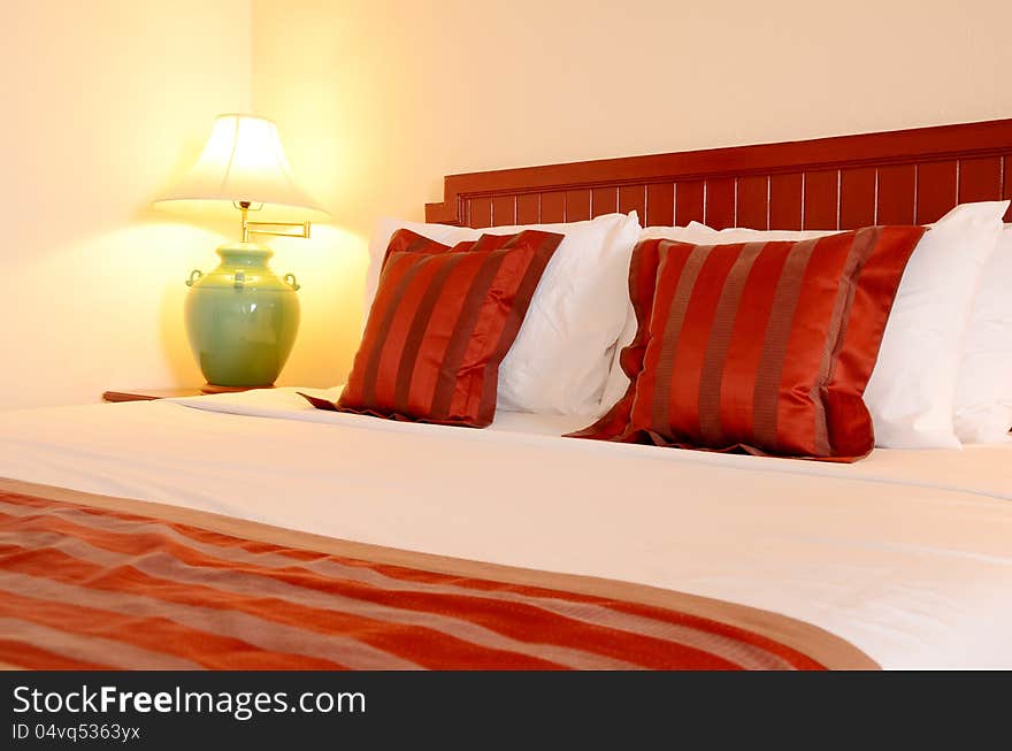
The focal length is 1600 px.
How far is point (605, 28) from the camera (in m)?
3.34
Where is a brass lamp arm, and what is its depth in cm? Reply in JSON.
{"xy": [276, 232], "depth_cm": 389.8}
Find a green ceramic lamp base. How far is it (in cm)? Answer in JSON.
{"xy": [242, 317], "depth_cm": 354.9}
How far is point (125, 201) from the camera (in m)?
3.71
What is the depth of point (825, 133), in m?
3.08
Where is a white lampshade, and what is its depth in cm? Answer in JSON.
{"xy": [243, 173], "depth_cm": 357.3}
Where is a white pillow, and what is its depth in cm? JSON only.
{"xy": [554, 311], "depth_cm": 289.8}
